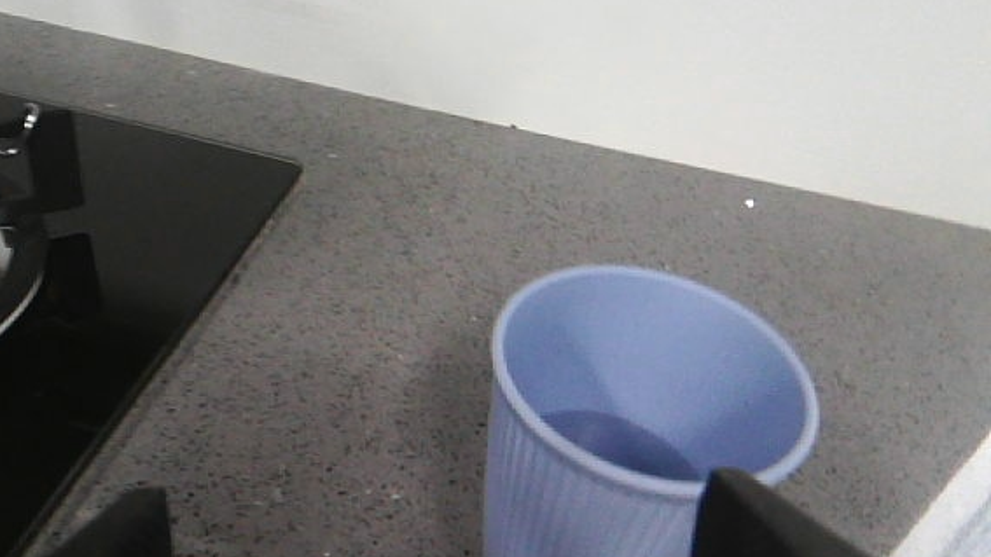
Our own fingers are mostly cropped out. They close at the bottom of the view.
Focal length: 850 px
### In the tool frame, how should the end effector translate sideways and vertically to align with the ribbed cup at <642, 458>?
2.5 inches to the right / 2.6 inches down

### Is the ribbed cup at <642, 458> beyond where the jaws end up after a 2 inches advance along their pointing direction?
Yes

